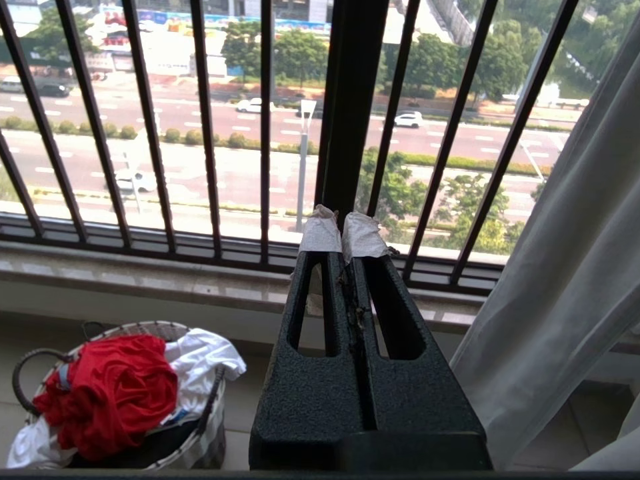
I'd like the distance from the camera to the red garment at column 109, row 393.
The camera is 74.1 cm from the red garment at column 109, row 393.

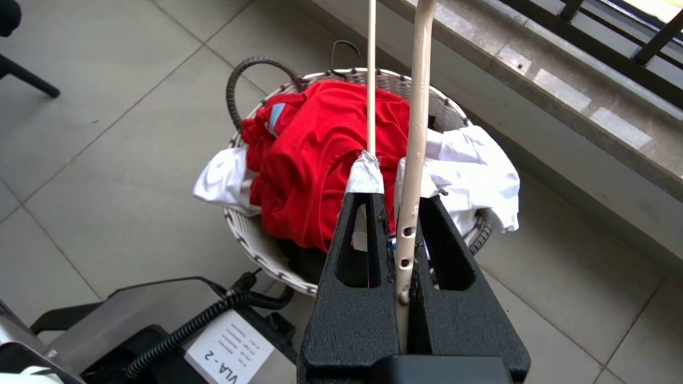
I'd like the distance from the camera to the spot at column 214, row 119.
The camera is 97.6 cm from the spot at column 214, row 119.

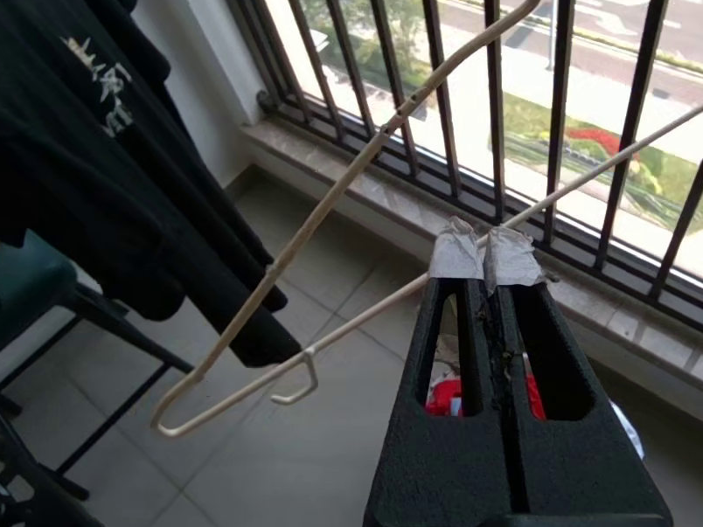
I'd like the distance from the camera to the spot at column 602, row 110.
The camera is 85.1 cm from the spot at column 602, row 110.

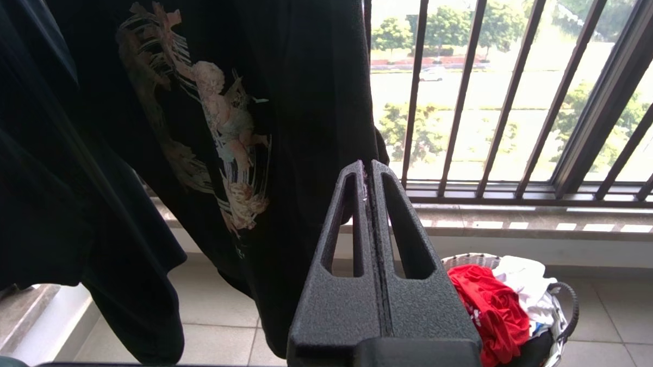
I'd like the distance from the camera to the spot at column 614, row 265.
The camera is 118.9 cm from the spot at column 614, row 265.

